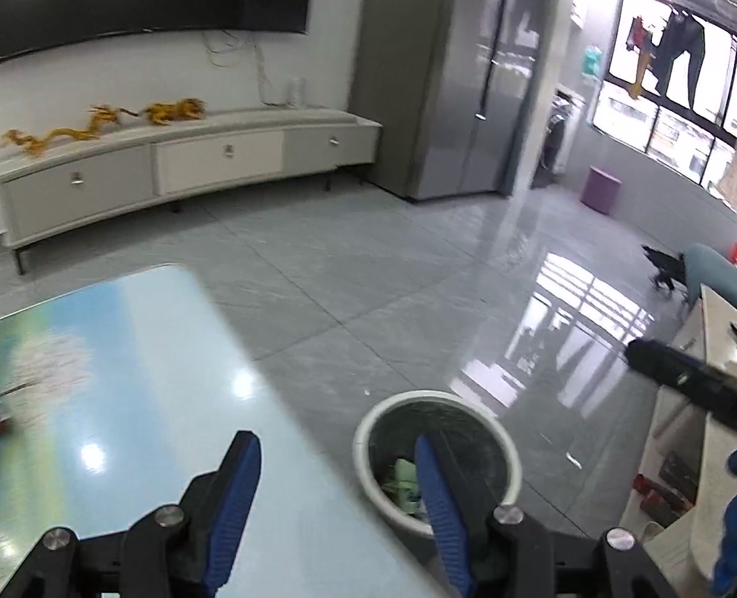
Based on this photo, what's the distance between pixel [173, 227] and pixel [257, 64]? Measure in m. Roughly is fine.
0.90
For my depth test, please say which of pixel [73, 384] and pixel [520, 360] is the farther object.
pixel [520, 360]
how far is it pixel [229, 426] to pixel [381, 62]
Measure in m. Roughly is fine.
2.09
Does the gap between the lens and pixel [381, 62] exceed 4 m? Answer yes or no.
No
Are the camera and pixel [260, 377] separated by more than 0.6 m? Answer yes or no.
No
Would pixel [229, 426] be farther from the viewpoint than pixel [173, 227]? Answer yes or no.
No
